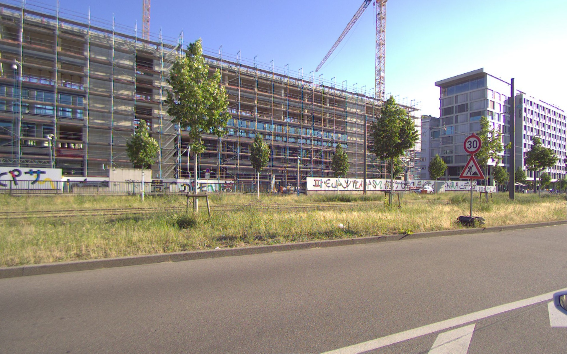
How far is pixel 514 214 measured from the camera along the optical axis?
1125cm

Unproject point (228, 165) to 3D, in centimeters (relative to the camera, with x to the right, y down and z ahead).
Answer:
(-936, -219, 4742)

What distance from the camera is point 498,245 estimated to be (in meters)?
6.81

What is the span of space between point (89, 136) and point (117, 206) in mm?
26584

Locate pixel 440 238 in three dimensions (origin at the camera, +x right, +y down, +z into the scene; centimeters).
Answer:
(391, 145, 737)

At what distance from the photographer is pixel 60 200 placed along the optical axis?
18594mm

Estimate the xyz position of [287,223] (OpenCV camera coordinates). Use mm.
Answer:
(55, 1303, 8803)

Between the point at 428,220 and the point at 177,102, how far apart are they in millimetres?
8711

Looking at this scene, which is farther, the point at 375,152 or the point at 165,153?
the point at 165,153

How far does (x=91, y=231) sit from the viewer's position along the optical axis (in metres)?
7.54

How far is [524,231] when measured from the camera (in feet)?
29.1

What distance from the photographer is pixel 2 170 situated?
27.7m

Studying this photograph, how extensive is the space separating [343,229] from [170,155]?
39916 millimetres

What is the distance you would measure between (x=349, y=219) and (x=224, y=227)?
4.15m

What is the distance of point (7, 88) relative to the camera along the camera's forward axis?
108 feet

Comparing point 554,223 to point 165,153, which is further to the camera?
point 165,153

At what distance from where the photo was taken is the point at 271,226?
8.40 m

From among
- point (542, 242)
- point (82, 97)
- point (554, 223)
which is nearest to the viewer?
point (542, 242)

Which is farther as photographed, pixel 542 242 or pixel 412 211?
pixel 412 211

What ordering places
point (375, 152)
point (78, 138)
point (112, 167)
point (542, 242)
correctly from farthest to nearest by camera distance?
point (78, 138), point (112, 167), point (375, 152), point (542, 242)

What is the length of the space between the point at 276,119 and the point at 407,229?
147ft

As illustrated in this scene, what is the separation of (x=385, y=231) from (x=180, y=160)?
40.7 metres

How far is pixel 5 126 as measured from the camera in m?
32.9
